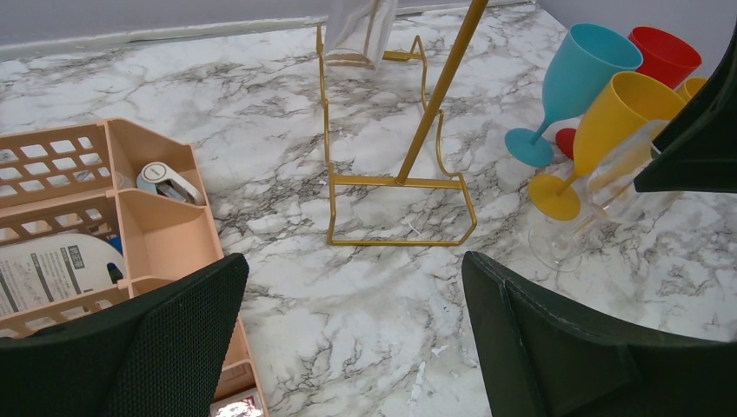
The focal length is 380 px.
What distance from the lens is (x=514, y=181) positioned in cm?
50.1

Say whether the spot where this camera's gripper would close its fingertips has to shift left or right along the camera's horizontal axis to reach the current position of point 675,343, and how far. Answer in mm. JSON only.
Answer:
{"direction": "right", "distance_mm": 51}

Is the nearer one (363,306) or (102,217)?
(102,217)

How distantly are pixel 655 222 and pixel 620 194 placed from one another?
24.6cm

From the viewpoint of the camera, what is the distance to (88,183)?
0.369m

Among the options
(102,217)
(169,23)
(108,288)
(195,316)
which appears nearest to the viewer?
(195,316)

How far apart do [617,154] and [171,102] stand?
1.633 ft

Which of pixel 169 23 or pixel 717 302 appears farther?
pixel 169 23

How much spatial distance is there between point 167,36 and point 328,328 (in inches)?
19.06

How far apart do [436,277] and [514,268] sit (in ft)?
0.315

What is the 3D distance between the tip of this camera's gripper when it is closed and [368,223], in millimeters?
274

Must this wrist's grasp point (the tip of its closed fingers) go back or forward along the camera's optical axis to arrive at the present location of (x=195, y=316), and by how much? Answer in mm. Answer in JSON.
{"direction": "back", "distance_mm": 45}

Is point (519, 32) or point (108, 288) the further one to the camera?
point (519, 32)

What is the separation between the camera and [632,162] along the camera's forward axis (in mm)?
317

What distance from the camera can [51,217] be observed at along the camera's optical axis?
28.2cm

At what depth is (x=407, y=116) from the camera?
0.534 metres

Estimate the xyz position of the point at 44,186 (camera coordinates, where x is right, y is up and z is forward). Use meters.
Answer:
(-0.307, 0.025, 0.350)

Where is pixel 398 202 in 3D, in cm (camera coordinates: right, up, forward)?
(3.1, 1.2, 44.7)

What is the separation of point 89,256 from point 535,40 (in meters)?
0.786

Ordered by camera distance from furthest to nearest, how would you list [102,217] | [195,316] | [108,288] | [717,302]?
1. [717,302]
2. [102,217]
3. [108,288]
4. [195,316]

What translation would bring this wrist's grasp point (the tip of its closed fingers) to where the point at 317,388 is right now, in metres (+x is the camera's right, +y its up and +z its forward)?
(-0.039, -0.132, 0.172)

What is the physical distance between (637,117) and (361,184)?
26.9 centimetres

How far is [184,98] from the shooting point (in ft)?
1.565

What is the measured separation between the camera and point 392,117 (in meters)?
0.527

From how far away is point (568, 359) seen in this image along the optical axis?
0.236 ft

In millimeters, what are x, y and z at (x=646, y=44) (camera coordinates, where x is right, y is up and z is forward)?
(338, 208, 459)

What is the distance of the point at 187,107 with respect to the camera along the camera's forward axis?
47.0cm
